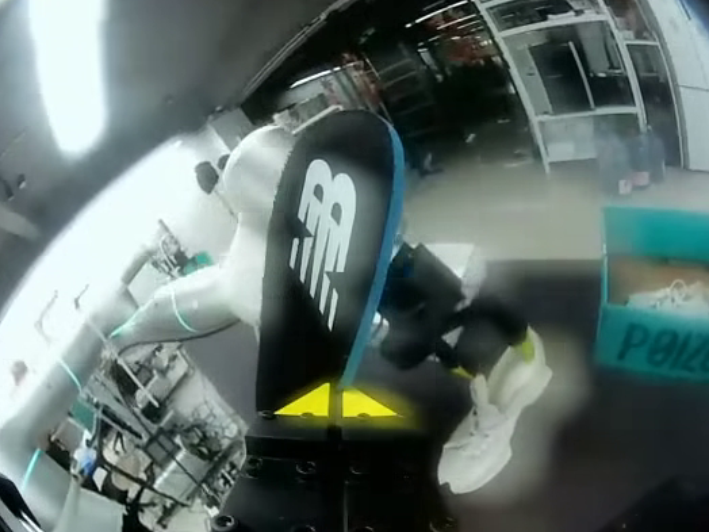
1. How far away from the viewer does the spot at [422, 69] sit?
Around 154.4 in.
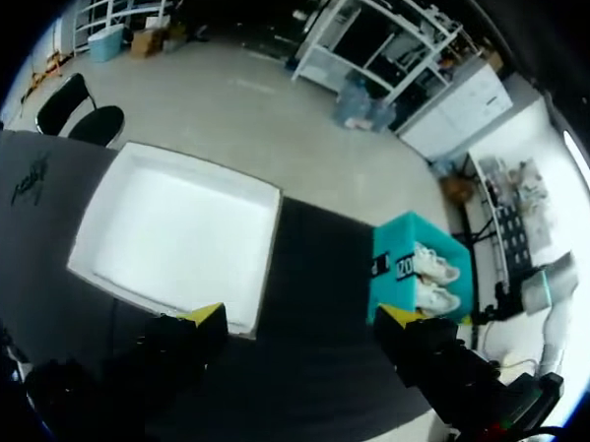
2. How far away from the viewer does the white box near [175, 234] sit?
Around 15.1 in.
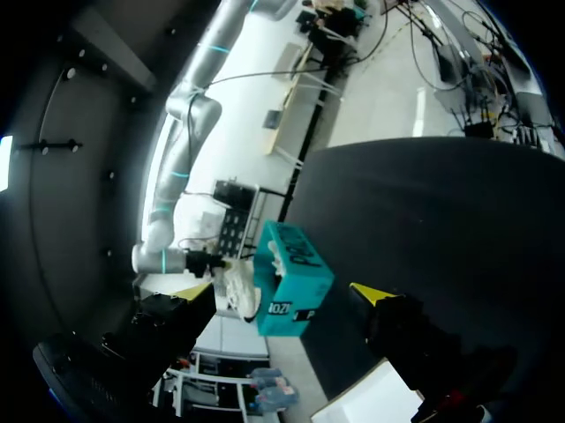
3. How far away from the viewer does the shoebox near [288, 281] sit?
Around 18.6 in.
